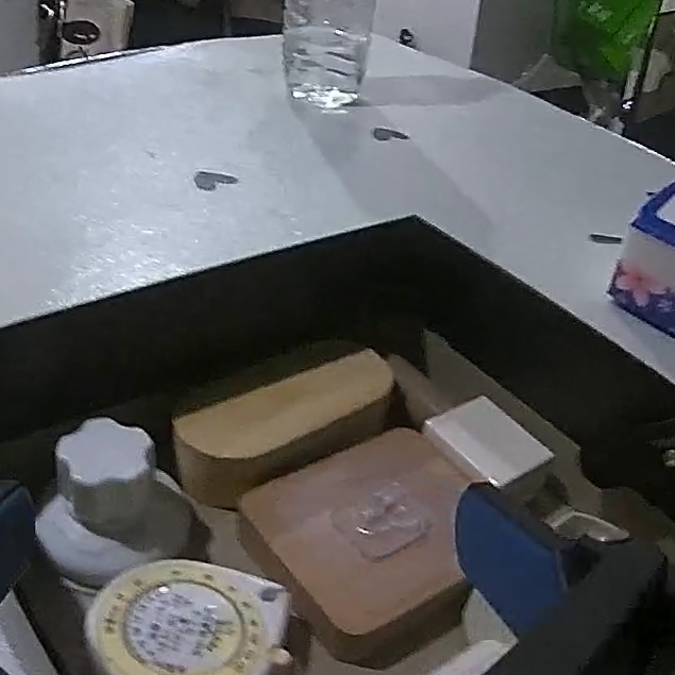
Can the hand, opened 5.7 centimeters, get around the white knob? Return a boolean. True
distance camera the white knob ~22.7 centimeters
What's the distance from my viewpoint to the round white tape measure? ~20.0 centimeters
